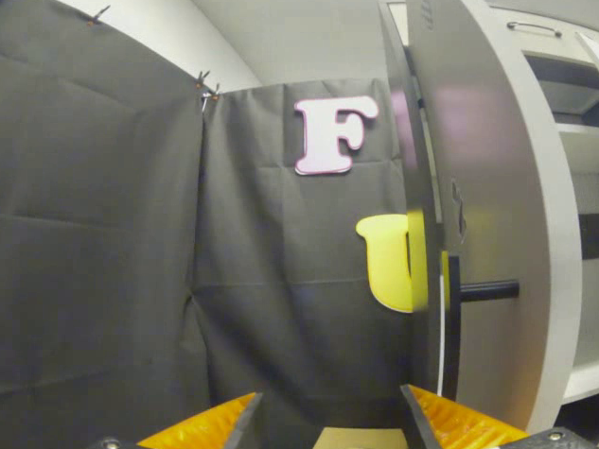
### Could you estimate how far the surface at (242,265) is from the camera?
roughly 86.8 cm

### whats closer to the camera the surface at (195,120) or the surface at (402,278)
the surface at (402,278)

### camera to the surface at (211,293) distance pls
roughly 85.1 cm

